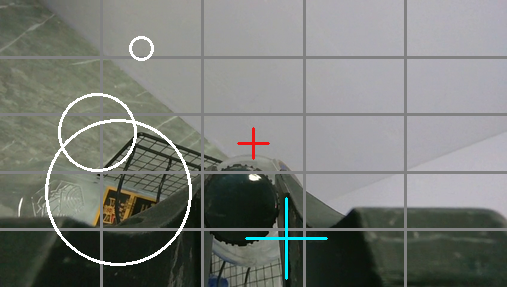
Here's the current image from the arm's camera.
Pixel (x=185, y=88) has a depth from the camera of 468 millimetres.
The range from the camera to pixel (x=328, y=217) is 77 millimetres.
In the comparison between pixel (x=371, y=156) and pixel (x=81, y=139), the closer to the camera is pixel (x=81, y=139).
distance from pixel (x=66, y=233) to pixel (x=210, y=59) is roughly 426 millimetres
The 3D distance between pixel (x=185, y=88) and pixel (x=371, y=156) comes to 378 millimetres.
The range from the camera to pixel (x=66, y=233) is 35 millimetres.
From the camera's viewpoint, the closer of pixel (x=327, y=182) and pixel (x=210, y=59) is pixel (x=210, y=59).
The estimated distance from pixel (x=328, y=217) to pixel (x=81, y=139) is 375 millimetres.
